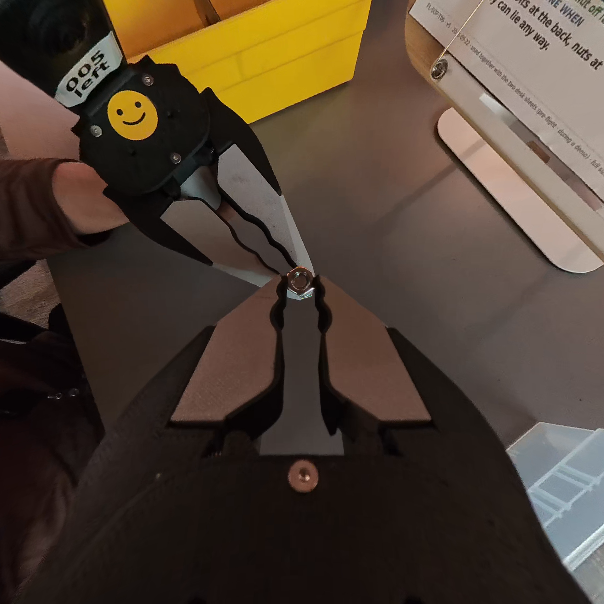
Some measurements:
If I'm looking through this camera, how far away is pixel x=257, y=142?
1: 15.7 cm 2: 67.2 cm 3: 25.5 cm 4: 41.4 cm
1
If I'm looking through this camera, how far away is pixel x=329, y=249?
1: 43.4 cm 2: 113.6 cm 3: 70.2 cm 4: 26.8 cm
4
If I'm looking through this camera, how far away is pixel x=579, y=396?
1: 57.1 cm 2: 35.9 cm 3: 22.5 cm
3
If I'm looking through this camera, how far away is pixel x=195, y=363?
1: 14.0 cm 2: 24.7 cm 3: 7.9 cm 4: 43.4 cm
3
